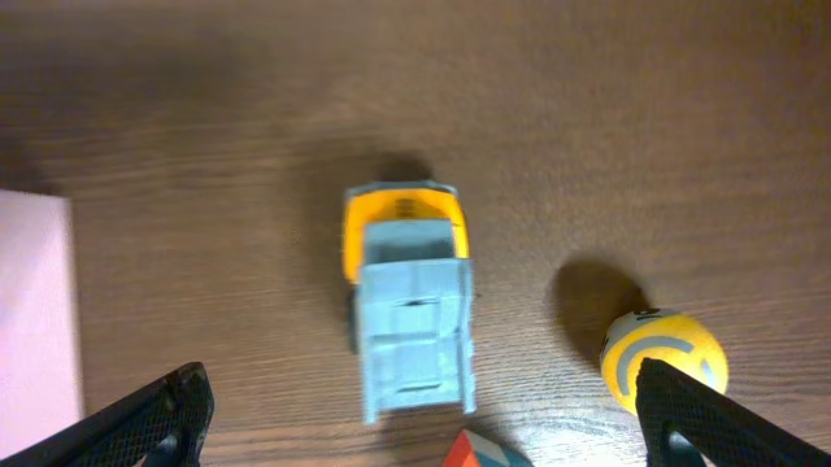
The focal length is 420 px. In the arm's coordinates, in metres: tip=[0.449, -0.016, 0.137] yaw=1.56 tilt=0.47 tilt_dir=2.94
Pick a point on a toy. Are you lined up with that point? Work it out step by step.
Toy: pixel (408, 271)
Where the gripper would land: (394, 323)
Error right in the image: about 0.005 m
Error up in the image: about 0.021 m
Image right, in the arm's axes = (cos(yaw), sin(yaw)) = (cos(1.56), sin(1.56)) = (0.011, 1.000)
Image up, in the arm's axes = (-sin(yaw), cos(yaw)) = (-1.000, 0.011)
Move = error right * image right + error up * image up = 0.005 * (0.011, 1.000) + 0.021 * (-1.000, 0.011) = (-0.021, 0.005) m
New position = tip + move = (0.449, -0.016) + (-0.021, 0.005) = (0.428, -0.011) m
Length of the move = sqrt((-0.021)^2 + 0.005^2) = 0.022 m
Lined up (within 0.02 m)? 0.022 >= 0.02, so no
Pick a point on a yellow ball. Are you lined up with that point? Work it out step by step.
Yellow ball: pixel (658, 335)
Where the gripper would land: (394, 323)
Error right in the image: about 0.130 m
Error up in the image: about -0.012 m
Image right, in the arm's axes = (cos(yaw), sin(yaw)) = (cos(1.56), sin(1.56)) = (0.011, 1.000)
Image up, in the arm's axes = (-sin(yaw), cos(yaw)) = (-1.000, 0.011)
Move = error right * image right + error up * image up = 0.130 * (0.011, 1.000) + (-0.012) * (-1.000, 0.011) = (0.013, 0.130) m
New position = tip + move = (0.449, -0.016) + (0.013, 0.130) = (0.462, 0.114) m
Length of the move = sqrt(0.013^2 + 0.130^2) = 0.131 m
Lined up (within 0.02 m)? 0.131 >= 0.02, so no
